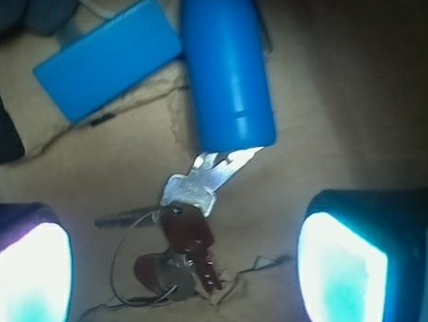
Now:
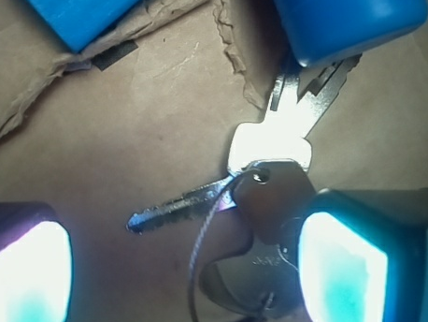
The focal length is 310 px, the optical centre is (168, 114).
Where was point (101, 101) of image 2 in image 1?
[89, 145]
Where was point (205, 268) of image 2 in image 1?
[137, 259]
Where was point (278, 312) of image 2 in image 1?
[177, 297]
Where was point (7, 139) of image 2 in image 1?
[31, 159]
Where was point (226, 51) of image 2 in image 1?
[171, 127]
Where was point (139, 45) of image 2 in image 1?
[116, 117]
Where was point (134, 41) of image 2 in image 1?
[113, 115]
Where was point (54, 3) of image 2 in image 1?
[64, 98]
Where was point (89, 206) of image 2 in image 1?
[73, 206]
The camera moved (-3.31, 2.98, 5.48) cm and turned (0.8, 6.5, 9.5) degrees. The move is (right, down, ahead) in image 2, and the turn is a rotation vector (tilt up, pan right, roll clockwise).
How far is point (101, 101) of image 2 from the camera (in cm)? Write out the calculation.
Match in image 1: (89, 145)
Lens distortion: small
Corrected for the turn = (89, 145) rotated by (-0.8, -6.5, -9.5) degrees = (57, 167)
Parallax in y = 167 − 101 = 66 px
Pixels from centre = 167 − 114 = 53 px
Depth = (focal length × move down − pixels from centre × move ahead) ÷ parallax = (310 × 2.98 − 53 × 5.48) ÷ 66 = (923.8 − 290.44) ÷ 66 = 633.36 ÷ 66 = 9.6 cm
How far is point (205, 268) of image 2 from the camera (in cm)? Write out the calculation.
Match in image 1: (137, 259)
Lens distortion: small
Corrected for the turn = (137, 259) rotated by (-0.8, -6.5, -9.5) degrees = (126, 272)
Parallax in x = 126 − 205 = -79 px
Pixels from centre = 126 − 168 = -42 px
Depth = (focal length × move right − pixels from centre × move ahead) ÷ parallax = (310 × (-3.31) − (-42) × 5.48) ÷ (-79) = (-1026.1 − (-230.16)) ÷ (-79) = -795.94 ÷ (-79) = 10.1 cm
